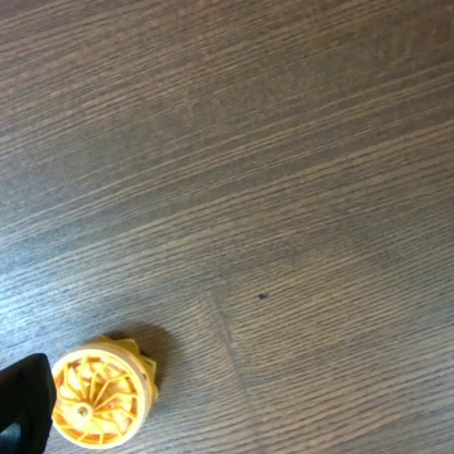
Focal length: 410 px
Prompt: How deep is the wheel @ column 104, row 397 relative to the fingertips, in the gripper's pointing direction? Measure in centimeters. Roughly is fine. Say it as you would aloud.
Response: Seven centimetres

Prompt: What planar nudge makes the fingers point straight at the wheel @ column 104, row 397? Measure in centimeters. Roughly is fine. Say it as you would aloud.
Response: Eight centimetres to the left; nine centimetres down

